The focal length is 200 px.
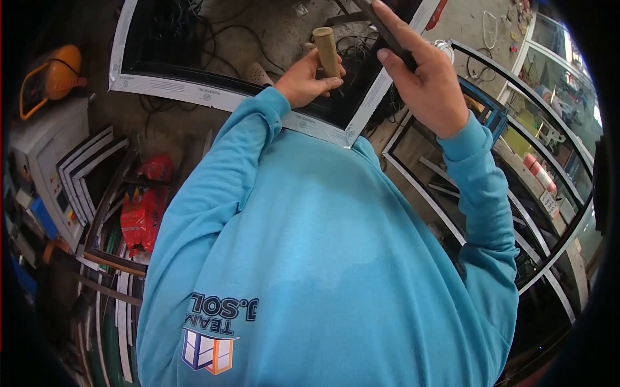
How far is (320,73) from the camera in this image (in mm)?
301

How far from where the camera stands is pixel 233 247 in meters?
0.201

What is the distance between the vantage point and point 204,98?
303 mm

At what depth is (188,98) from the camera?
0.292 meters

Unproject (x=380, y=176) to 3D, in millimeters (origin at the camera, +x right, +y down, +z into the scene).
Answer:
(126, -16, 322)

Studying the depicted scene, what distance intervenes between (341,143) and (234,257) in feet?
1.105

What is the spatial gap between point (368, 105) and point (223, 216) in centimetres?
34.7

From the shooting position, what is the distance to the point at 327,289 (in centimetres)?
16.1

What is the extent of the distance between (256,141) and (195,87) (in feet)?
0.585

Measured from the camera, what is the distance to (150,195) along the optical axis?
1010mm

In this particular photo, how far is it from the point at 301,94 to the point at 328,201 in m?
0.167

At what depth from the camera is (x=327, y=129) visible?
407mm

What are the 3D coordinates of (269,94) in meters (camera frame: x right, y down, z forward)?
(-0.056, -0.136, 0.271)

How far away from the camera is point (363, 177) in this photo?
278mm

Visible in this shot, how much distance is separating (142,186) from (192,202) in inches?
47.31

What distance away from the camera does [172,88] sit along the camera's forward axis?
27.8 cm

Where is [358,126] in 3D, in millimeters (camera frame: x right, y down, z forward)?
(114, -129, 411)

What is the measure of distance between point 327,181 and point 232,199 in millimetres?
132
